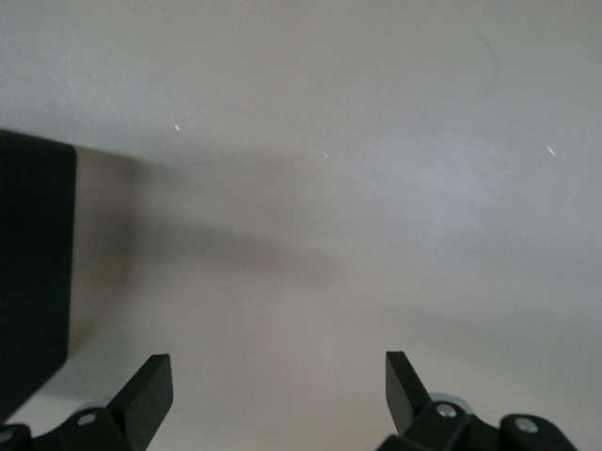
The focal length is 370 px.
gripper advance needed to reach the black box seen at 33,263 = 4.8 inches.
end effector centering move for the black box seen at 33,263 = 7.8 inches to the left and 0.7 inches up.
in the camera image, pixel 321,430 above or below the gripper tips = Below.
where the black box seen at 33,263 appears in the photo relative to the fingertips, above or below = Above.
